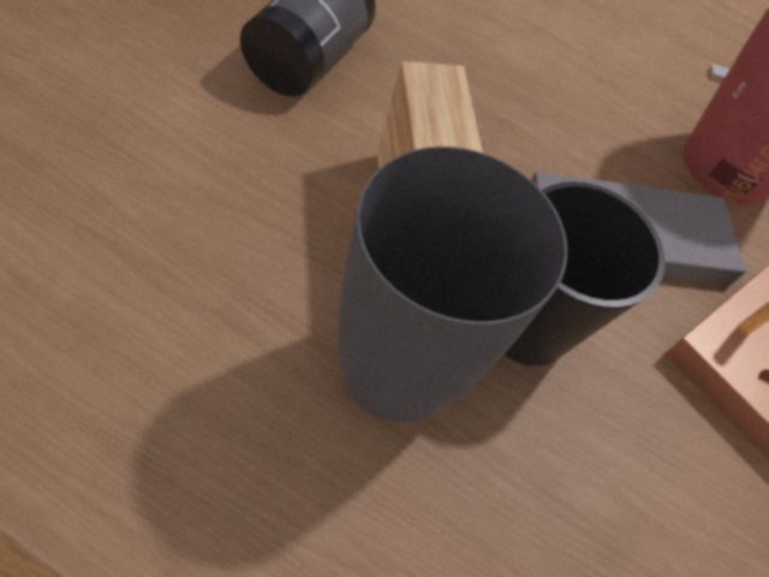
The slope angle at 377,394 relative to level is 83°.
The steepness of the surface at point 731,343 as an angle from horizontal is 0°.
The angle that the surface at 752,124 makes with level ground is 84°.
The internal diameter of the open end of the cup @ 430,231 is 82 millimetres.
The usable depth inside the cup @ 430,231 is 128 millimetres.
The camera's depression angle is 57°.
